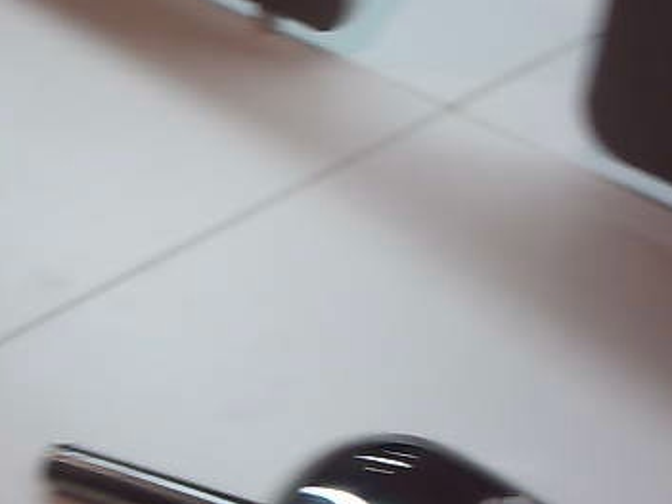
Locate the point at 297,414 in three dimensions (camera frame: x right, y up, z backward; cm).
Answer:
(-1.8, -7.4, -40.3)

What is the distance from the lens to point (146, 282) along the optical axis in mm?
476

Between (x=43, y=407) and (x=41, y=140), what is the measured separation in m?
0.255

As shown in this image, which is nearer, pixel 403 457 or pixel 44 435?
pixel 403 457

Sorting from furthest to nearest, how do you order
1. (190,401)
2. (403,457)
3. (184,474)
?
(190,401)
(184,474)
(403,457)

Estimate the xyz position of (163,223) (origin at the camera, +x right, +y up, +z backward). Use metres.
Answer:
(-0.104, 0.017, -0.517)

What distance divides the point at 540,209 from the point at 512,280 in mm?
70

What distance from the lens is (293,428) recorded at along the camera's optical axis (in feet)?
1.304

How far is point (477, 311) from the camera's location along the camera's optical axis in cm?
46.0

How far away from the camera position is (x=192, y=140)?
1.952 ft

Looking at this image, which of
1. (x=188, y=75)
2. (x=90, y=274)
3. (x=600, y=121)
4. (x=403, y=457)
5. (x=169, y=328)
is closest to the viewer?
(x=403, y=457)

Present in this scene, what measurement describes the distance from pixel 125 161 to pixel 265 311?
0.179 meters

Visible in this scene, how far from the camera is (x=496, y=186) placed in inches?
21.63

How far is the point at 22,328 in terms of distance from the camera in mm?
447

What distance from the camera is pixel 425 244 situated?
1.652 feet

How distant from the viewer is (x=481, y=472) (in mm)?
334

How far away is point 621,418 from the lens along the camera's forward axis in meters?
0.407

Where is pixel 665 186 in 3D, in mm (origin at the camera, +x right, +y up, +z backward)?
(196, 40, -549)

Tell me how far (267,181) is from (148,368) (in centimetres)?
17.2

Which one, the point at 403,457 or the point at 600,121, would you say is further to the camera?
the point at 600,121

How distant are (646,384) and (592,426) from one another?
3.9 centimetres

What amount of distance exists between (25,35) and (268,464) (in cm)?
51.6

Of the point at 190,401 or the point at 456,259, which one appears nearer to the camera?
the point at 190,401
